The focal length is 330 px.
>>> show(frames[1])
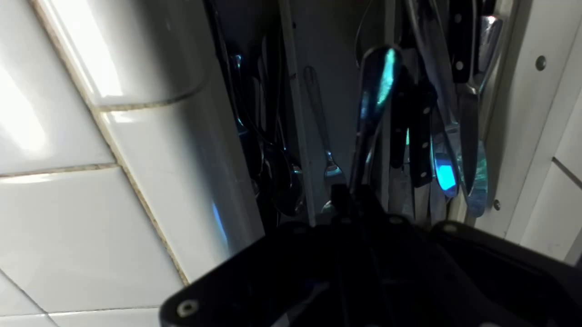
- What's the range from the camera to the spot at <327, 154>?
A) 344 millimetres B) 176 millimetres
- A) 344 millimetres
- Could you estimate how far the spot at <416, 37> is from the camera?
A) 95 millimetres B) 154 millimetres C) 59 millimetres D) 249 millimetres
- D) 249 millimetres
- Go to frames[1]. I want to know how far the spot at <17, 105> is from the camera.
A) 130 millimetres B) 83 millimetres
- A) 130 millimetres
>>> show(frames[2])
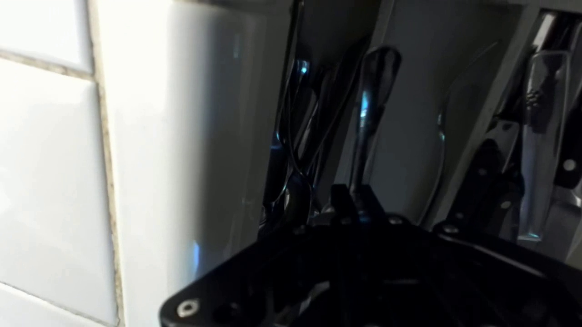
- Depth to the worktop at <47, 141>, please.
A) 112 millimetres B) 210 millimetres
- A) 112 millimetres
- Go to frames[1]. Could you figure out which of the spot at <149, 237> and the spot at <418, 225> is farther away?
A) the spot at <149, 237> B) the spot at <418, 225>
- B) the spot at <418, 225>
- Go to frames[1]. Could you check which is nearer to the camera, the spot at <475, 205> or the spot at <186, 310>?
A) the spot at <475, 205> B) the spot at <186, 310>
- B) the spot at <186, 310>
